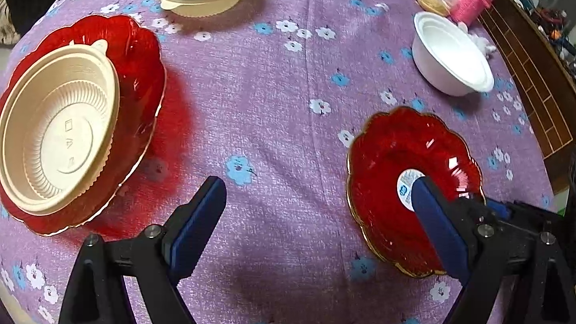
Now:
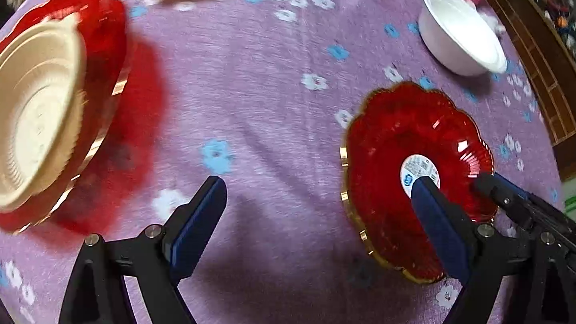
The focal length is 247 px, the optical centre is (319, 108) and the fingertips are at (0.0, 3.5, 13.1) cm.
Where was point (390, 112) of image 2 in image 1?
[387, 133]
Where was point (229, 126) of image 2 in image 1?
[248, 144]
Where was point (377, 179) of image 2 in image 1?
[376, 188]
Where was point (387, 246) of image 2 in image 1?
[385, 245]
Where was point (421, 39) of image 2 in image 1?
[414, 64]
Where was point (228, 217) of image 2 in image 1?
[248, 220]
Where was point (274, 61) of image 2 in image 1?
[284, 89]
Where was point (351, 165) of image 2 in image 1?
[353, 177]
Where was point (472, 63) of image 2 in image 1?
[460, 86]
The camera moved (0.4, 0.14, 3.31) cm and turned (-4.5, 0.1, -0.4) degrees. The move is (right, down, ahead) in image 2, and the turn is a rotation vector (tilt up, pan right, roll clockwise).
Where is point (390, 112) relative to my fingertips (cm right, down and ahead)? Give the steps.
In image 1: (387, 133)
Lens distortion: small
Without the rotation = (387, 133) rotated by (4.5, -0.1, 0.4) degrees = (386, 114)
Disparity in x = 386 − 390 = -4 px, too small to triangulate
Depth ≈ 19.5 cm
Right of the camera ≈ 5.8 cm
Down from the camera ≈ 0.3 cm
Offset = (right, down, depth) − fingertips = (5.8, 0.3, 19.5) − (0.0, 3.5, 13.1) = (5.8, -3.2, 6.4) cm
Would closing now pinch that exact spot? no
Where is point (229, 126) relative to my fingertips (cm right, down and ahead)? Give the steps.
In image 1: (248, 144)
Lens distortion: too large to triangulate
Depth ≈ 16.2 cm
Right of the camera ≈ -6.2 cm
Down from the camera ≈ 1.2 cm
Offset = (right, down, depth) − fingertips = (-6.2, 1.2, 16.2) − (0.0, 3.5, 13.1) = (-6.2, -2.3, 3.1) cm
Would closing now pinch that exact spot? no
